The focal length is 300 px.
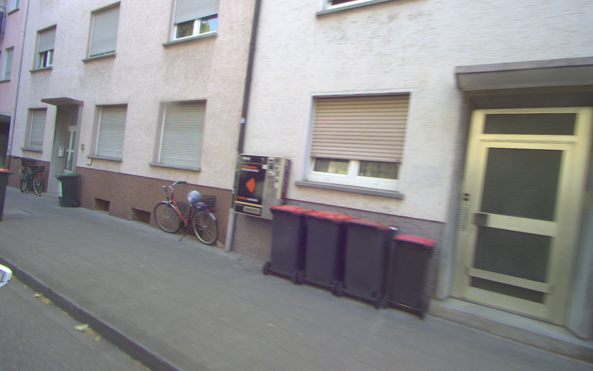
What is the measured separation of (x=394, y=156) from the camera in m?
4.53

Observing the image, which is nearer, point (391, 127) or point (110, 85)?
point (391, 127)

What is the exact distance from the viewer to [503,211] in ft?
12.9

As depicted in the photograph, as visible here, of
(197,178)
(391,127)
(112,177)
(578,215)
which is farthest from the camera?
(112,177)

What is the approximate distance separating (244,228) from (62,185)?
6.17 meters

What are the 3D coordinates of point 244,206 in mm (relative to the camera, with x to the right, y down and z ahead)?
(-935, 223, 5365)

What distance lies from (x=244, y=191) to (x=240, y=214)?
15.4 inches

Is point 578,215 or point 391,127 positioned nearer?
point 578,215

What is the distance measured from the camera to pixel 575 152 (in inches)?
141

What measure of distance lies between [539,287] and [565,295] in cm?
26

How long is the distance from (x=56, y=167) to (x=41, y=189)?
3.54ft

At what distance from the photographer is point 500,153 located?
391 centimetres

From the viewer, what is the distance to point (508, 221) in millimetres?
3889

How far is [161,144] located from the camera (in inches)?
289

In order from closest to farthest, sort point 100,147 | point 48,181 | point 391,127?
point 391,127, point 100,147, point 48,181

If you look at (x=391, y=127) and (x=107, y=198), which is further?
(x=107, y=198)

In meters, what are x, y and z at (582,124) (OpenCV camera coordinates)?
(3.31, -0.77, 3.54)

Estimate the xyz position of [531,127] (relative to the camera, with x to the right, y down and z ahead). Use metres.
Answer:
(2.92, -0.80, 3.81)

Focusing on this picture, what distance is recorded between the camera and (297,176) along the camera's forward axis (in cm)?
519

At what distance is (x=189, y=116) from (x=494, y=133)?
5.88 m

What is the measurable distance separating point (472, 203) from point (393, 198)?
1.02m

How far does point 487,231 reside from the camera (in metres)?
3.95

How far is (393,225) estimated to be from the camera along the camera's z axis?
414 cm
